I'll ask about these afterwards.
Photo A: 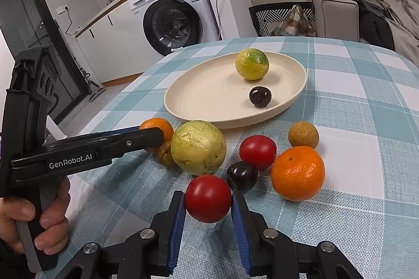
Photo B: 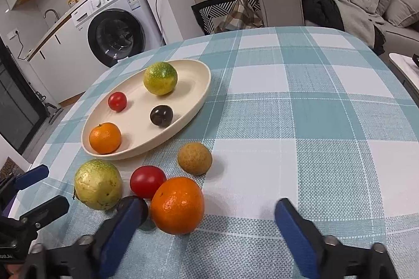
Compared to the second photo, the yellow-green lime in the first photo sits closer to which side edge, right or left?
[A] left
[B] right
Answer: B
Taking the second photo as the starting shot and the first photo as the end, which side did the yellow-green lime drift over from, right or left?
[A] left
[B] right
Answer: A
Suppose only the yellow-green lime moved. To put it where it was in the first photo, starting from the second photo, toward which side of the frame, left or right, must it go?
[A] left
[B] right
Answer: B
